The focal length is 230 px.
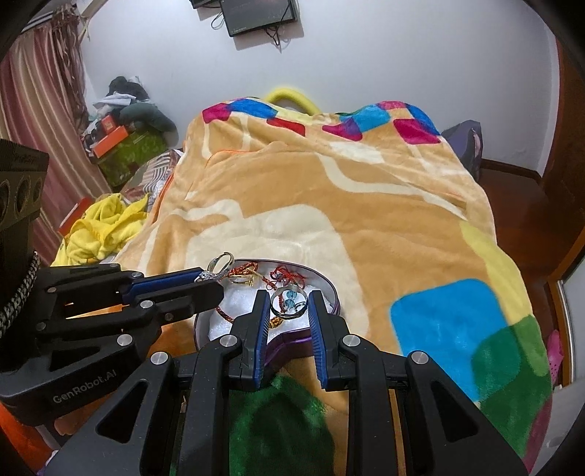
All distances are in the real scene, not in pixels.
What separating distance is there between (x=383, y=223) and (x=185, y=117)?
68.04 inches

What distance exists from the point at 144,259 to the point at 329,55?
1.341 meters

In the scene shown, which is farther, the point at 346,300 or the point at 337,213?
the point at 337,213

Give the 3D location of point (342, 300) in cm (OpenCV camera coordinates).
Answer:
(4.6, 4.6, 17.1)

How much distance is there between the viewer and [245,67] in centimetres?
107.0

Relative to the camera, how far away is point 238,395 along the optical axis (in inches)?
5.10

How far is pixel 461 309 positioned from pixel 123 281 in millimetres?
242

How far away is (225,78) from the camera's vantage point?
3.756ft

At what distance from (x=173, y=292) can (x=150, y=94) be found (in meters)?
1.920

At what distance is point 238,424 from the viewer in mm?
113

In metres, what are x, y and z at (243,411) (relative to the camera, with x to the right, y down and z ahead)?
(-0.028, 0.114, 0.120)

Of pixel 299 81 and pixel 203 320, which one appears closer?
pixel 203 320

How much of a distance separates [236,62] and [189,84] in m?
0.391

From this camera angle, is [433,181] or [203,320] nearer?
[203,320]

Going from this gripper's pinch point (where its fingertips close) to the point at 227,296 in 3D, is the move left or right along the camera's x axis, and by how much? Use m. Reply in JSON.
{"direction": "left", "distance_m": 0.045}

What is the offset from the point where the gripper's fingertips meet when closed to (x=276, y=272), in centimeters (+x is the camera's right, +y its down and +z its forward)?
(-0.8, -1.1, 5.6)

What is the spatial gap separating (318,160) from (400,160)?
27.1 centimetres

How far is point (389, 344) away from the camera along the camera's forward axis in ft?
0.441

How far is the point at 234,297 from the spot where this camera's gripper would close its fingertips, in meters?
0.055

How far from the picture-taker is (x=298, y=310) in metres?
0.153

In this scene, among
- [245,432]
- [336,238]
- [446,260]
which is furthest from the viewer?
[336,238]

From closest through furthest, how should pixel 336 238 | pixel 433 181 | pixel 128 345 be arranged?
pixel 128 345 → pixel 336 238 → pixel 433 181

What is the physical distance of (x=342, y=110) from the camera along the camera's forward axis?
1180mm

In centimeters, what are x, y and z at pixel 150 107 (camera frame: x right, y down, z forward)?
(-99.0, -99.1, 122.8)

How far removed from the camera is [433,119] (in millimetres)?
1029

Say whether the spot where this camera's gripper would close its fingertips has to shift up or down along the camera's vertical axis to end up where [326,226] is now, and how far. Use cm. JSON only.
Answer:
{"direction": "up", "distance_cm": 5.3}

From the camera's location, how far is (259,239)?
244 millimetres
